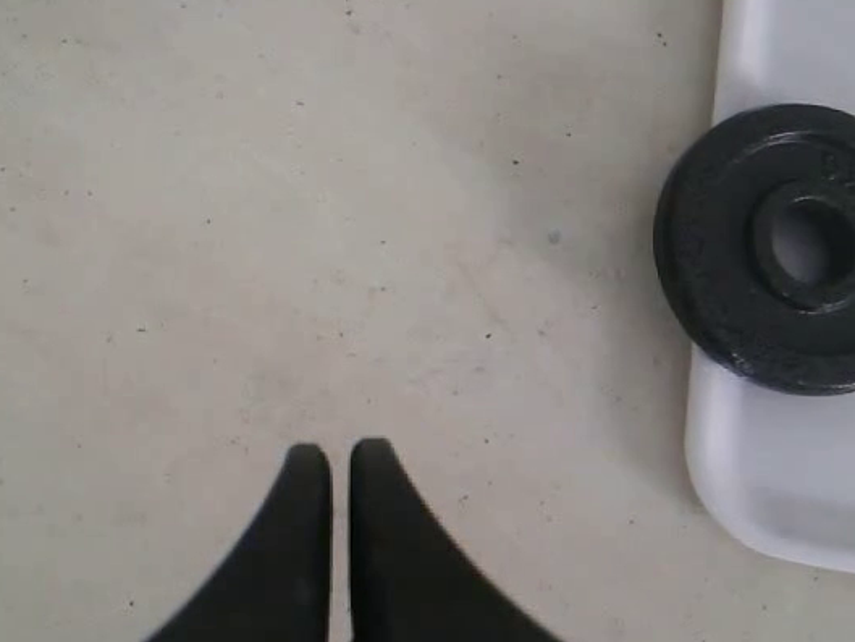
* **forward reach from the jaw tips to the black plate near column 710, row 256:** 0.133 meters
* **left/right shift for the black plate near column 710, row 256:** Right 0.117 meters
